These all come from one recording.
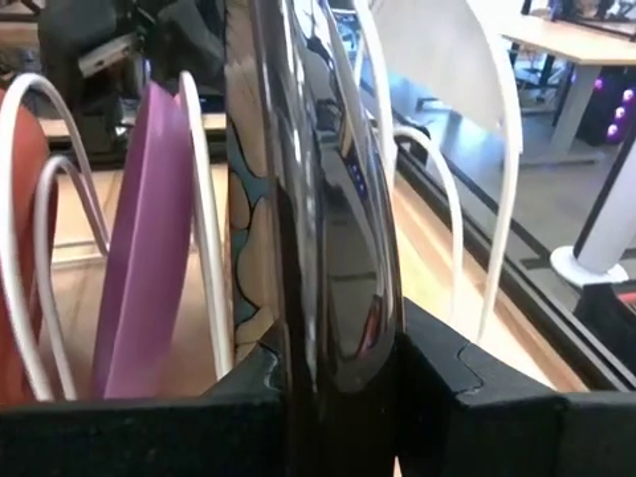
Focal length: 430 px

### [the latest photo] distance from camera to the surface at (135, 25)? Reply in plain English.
The surface at (135, 25) sits about 0.271 m away.

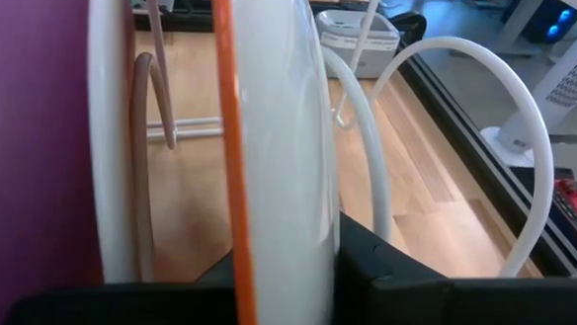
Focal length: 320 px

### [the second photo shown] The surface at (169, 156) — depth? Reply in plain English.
Looks like 0.262 m.

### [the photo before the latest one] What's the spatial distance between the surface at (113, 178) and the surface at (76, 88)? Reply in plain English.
Approximately 0.276 m.

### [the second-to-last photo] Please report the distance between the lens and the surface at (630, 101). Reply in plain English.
About 2.633 m.

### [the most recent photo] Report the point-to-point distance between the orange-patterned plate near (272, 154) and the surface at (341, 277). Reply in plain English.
It comes to 0.036 m.

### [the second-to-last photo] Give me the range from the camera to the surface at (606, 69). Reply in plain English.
Depth: 2.504 m.

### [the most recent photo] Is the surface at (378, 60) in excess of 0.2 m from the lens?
Yes.

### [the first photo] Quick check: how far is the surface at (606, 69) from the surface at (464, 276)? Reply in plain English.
My estimate is 2.837 m.

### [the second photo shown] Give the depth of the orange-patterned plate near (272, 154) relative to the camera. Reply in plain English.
About 0.053 m.

